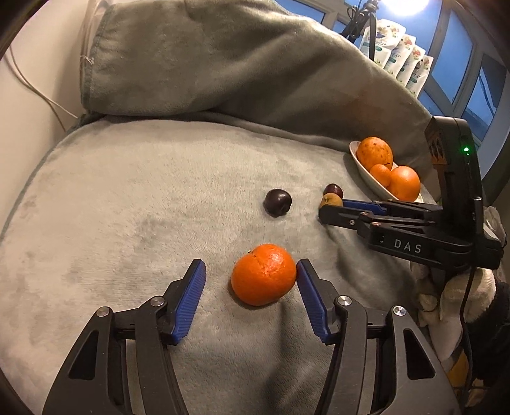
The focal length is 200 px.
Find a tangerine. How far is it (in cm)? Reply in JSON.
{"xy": [263, 277], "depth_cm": 10.0}
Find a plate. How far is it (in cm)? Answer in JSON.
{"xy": [374, 185], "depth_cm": 24.2}
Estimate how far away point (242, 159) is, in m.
0.219
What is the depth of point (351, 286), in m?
0.143
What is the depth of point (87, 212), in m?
0.120
